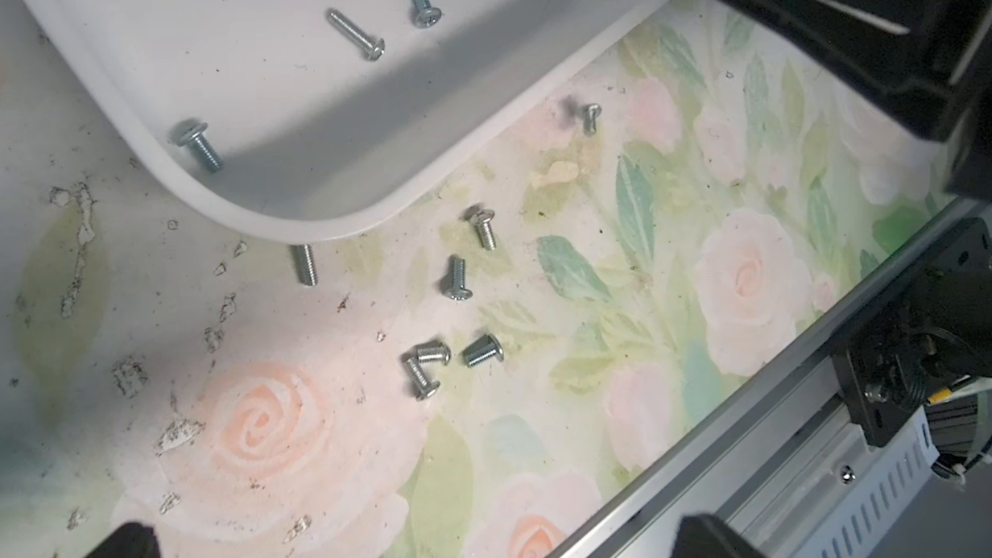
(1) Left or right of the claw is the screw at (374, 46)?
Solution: left
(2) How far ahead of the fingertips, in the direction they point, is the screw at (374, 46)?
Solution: around 6.3 in
